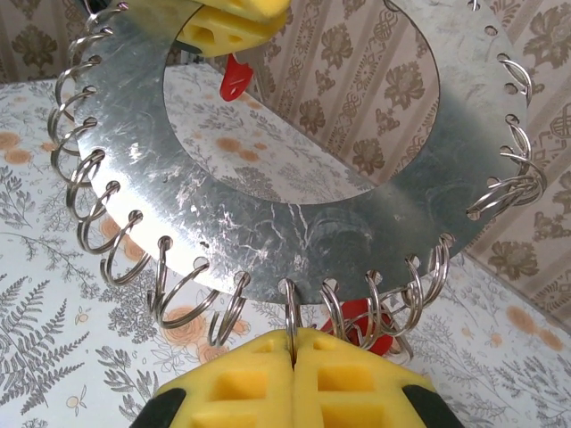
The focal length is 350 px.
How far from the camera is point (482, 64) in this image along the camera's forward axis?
0.107 meters

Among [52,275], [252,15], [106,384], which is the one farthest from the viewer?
[52,275]

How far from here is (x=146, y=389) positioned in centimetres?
29.3

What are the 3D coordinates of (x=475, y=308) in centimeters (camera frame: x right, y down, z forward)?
(24.9, 12.7, 46.0)

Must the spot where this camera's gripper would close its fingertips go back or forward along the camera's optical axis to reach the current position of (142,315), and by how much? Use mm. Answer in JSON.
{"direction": "forward", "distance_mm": 245}

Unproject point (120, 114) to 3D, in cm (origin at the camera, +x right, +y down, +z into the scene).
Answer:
(-4.8, -2.8, 9.9)

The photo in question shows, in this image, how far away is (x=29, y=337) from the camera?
0.977 ft

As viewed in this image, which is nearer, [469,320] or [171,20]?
[171,20]

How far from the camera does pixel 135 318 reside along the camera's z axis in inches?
13.15

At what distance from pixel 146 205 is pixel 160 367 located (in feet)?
0.877

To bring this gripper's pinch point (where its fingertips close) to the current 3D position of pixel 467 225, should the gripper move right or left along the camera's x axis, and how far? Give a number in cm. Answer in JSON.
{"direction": "right", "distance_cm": 4.9}

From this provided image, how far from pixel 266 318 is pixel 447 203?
11.99 inches

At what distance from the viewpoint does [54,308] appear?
321mm

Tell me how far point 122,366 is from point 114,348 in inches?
0.76

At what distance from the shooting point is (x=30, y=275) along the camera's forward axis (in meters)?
0.337

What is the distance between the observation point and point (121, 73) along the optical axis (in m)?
0.103

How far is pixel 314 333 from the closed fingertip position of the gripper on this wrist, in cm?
1.2

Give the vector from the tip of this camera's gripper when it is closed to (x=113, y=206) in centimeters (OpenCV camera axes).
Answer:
(-4.8, -3.8, 0.0)

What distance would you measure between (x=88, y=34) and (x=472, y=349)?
1.538 feet

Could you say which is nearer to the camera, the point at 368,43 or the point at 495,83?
the point at 495,83

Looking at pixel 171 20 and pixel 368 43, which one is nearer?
pixel 171 20

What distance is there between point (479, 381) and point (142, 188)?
431 millimetres

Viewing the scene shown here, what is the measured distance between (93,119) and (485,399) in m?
0.443

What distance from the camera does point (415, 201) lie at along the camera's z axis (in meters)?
0.098

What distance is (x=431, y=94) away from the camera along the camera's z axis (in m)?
0.520

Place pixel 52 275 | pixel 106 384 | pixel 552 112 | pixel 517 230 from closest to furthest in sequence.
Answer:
pixel 106 384
pixel 52 275
pixel 552 112
pixel 517 230

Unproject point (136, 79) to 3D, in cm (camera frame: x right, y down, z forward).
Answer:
(-4.5, -4.0, 10.3)
